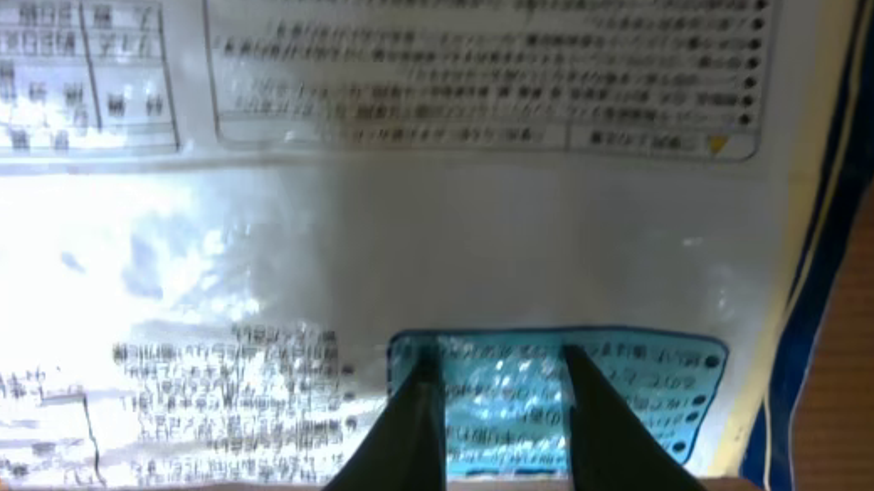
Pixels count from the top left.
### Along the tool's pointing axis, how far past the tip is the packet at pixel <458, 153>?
Approximately 3.0 centimetres

